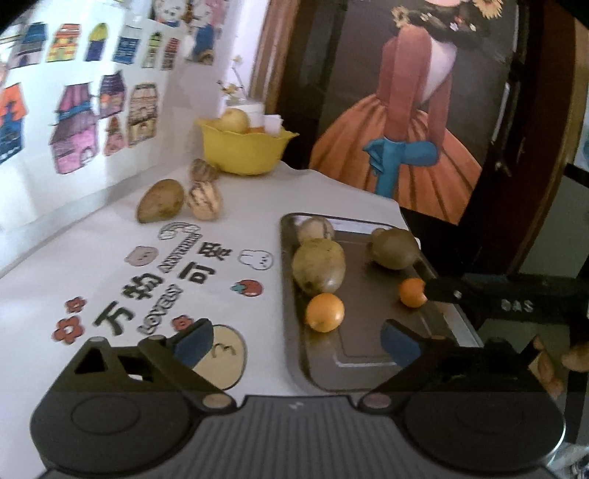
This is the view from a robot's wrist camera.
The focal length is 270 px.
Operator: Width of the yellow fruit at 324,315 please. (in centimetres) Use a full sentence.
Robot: The real-world width of the yellow fruit at 324,315 is close to 3.2 cm.
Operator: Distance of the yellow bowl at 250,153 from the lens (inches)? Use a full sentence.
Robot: The yellow bowl at 250,153 is at a depth of 19.4 in.
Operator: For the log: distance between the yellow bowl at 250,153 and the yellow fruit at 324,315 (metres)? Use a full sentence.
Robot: From the yellow bowl at 250,153 to the yellow fruit at 324,315 it is 0.381 m.
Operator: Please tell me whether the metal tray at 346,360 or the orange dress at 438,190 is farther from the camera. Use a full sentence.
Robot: Comparing the orange dress at 438,190 and the metal tray at 346,360, the more distant object is the orange dress.
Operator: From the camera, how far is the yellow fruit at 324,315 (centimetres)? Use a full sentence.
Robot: The yellow fruit at 324,315 appears at a camera distance of 22.4 cm.
